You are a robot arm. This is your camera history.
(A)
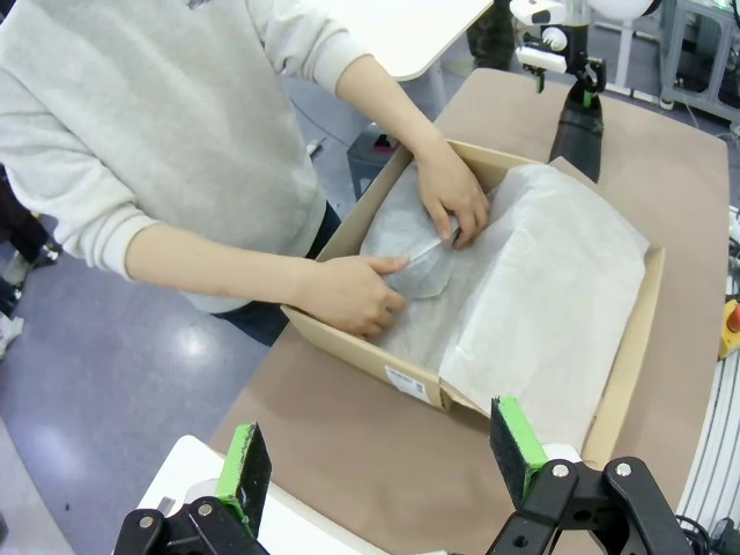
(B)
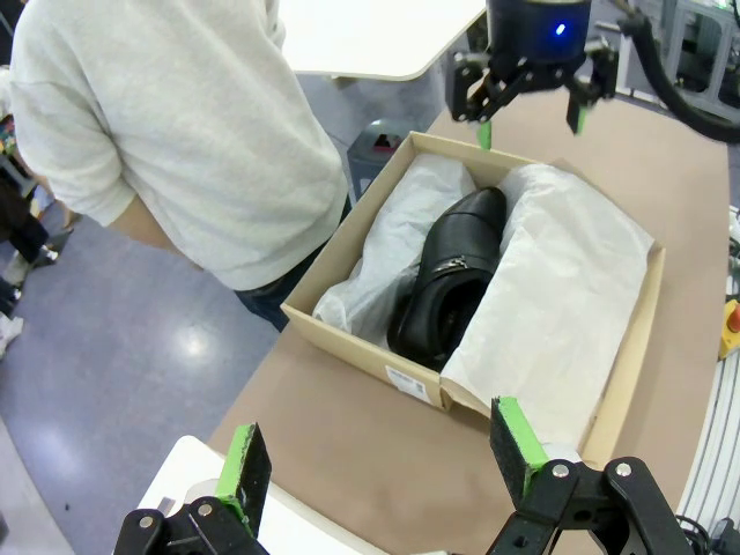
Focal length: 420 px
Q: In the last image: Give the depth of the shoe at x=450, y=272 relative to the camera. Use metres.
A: The depth is 0.483 m.
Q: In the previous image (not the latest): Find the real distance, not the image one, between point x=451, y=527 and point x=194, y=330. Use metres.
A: roughly 1.693 m
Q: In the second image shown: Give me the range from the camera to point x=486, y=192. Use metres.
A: I'd say 0.559 m.
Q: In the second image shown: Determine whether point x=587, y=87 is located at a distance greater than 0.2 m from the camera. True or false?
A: true
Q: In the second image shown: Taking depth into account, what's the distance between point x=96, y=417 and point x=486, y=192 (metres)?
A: Around 2.065 m.
